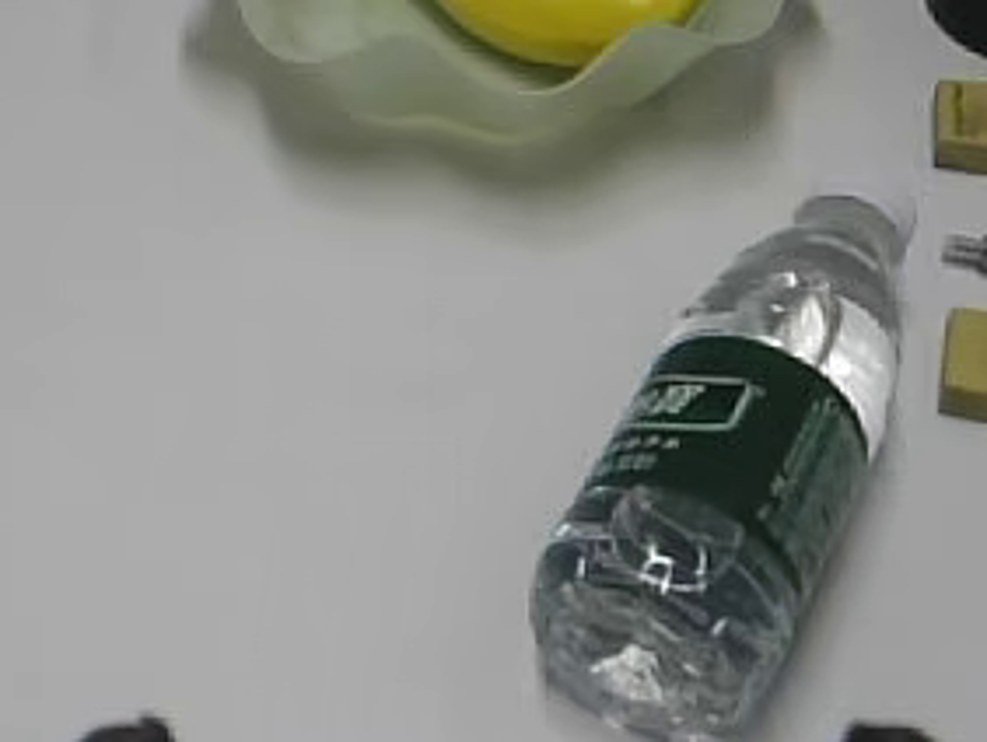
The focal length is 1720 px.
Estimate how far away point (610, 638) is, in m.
0.385
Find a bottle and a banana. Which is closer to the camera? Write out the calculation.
Bottle: at (677, 579), depth ≈ 37.3 cm
Banana: at (537, 1), depth ≈ 55.1 cm
Depths: 37.3 < 55.1
Answer: bottle
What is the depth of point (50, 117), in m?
0.554
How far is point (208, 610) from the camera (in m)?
0.423
